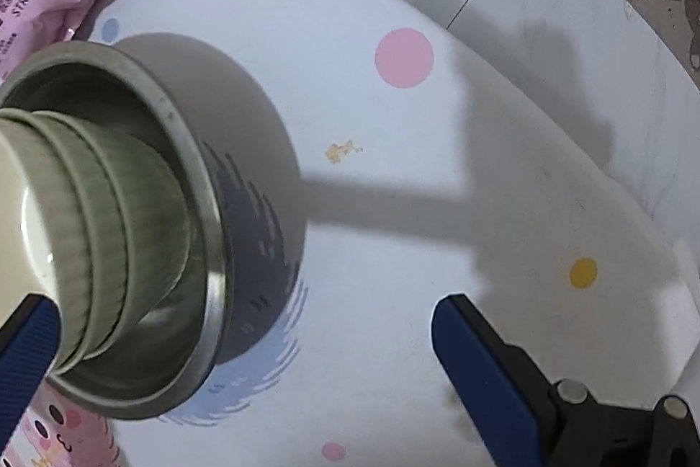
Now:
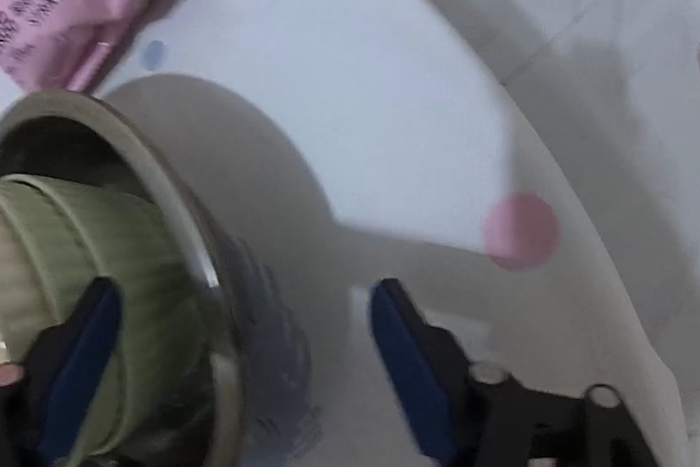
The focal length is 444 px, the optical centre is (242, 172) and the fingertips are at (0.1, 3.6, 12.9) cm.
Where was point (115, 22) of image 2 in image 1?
[78, 8]
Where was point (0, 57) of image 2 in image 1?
out of view
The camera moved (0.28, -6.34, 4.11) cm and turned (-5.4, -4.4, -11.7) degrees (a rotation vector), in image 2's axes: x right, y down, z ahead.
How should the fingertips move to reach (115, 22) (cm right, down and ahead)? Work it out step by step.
In image 1: (78, 8)
Lens distortion: too large to triangulate
Estimated depth ≈ 17.9 cm
Right of the camera ≈ -5.5 cm
Down from the camera ≈ -6.5 cm
From the fingertips = (right, down, depth) - fingertips = (-5.5, -6.5, 17.9) - (0.1, 3.6, 12.9) = (-5.6, -10.1, 5.0) cm
Between the fingers? no
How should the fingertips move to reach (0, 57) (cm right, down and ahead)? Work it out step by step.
In image 1: out of view, so can't triangulate
Estimated depth ≈ 18.5 cm
Right of the camera ≈ -11.6 cm
Down from the camera ≈ -5.5 cm
From the fingertips = (right, down, depth) - fingertips = (-11.6, -5.5, 18.5) - (0.1, 3.6, 12.9) = (-11.7, -9.1, 5.6) cm
Between the fingers? no
